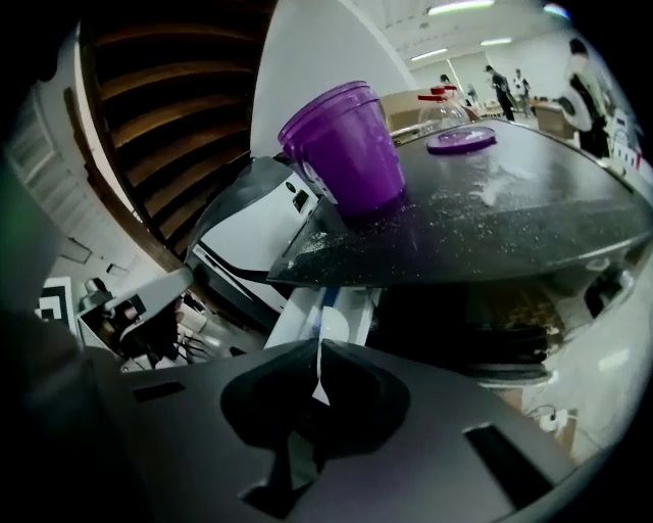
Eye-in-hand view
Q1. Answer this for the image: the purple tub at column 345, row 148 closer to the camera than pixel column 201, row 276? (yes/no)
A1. yes

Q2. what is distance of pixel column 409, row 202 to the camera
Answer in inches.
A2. The range from the camera to pixel column 409, row 202 is 7.1 in.

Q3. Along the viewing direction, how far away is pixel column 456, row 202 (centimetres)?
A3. From the lens, pixel column 456, row 202 is about 13.0 cm away.

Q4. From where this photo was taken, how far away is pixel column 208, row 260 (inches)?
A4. Pixel column 208, row 260 sits 21.0 in from the camera.

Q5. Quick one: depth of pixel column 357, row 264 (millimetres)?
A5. Pixel column 357, row 264 lies at roughly 162 mm from the camera.

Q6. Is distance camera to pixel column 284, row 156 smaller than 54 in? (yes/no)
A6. yes

